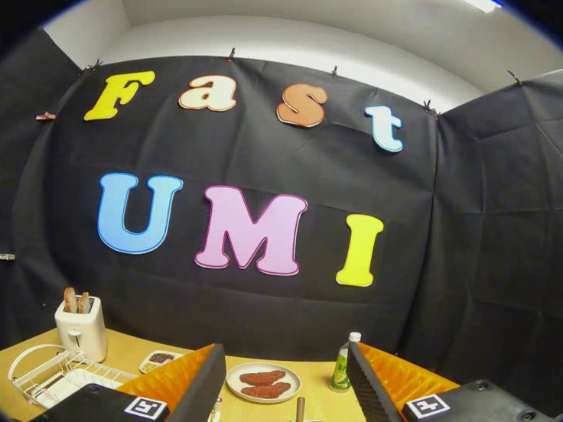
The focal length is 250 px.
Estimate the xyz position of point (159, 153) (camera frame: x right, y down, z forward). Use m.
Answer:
(-0.447, -0.258, 0.830)

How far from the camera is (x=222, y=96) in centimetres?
92.0

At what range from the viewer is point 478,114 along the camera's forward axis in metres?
0.787

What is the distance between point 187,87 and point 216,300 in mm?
983

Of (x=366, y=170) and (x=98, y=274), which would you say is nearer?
(x=98, y=274)

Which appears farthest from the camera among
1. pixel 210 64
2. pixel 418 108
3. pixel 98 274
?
pixel 418 108

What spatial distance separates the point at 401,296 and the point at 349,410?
2.089 ft

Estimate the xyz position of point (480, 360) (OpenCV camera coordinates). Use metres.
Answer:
(0.691, 0.552, 0.491)

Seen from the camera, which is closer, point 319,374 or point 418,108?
point 319,374

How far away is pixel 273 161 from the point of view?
35.49 inches

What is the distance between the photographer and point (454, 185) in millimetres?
895

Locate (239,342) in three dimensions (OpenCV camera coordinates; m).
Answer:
(-0.150, 0.514, 0.741)

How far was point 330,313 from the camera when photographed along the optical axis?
0.823m

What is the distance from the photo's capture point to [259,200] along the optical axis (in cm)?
86.4

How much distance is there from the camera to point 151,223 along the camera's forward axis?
77.7cm

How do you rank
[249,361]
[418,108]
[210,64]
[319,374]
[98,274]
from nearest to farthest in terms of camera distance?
[319,374]
[249,361]
[98,274]
[210,64]
[418,108]

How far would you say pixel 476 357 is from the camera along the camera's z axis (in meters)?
0.514

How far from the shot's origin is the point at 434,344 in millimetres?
719

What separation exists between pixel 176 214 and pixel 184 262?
18.8 centimetres

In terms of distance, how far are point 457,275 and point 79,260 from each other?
4.763 feet

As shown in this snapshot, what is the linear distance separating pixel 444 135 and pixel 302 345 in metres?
1.261

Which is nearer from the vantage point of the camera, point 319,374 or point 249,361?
point 319,374

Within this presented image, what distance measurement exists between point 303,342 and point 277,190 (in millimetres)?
633
